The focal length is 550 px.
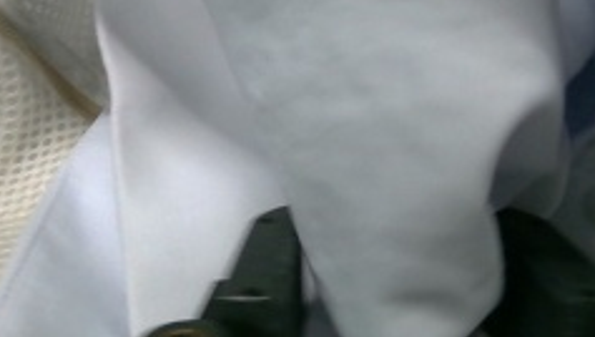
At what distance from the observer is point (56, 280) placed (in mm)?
140

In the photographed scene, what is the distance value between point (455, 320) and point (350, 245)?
2.1cm

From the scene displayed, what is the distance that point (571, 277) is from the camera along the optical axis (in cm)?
7.3

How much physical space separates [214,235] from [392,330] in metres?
0.06

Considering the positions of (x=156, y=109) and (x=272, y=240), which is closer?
(x=272, y=240)

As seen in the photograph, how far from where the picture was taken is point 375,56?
0.261 ft

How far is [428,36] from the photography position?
78 mm

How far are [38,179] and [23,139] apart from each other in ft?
0.05

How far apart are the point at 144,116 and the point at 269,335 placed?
0.305 ft

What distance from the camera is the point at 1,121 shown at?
0.18 metres

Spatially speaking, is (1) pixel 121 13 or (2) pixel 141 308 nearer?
(2) pixel 141 308

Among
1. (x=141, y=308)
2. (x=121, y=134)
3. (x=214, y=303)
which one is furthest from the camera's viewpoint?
(x=121, y=134)

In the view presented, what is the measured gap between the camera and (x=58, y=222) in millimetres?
148

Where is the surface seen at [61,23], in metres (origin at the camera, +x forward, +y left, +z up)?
(0.180, 0.072, 0.044)

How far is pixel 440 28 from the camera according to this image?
78mm

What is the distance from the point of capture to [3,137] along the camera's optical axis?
0.579 ft

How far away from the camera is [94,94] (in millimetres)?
181

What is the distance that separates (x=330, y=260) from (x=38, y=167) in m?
0.12

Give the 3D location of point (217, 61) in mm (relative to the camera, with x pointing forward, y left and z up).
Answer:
(155, 21, 29)

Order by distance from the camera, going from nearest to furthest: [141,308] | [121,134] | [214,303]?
[214,303] < [141,308] < [121,134]

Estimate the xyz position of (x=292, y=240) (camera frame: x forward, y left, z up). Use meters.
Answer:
(0.092, 0.001, -0.012)

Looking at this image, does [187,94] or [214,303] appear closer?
[214,303]

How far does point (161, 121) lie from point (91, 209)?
0.098ft
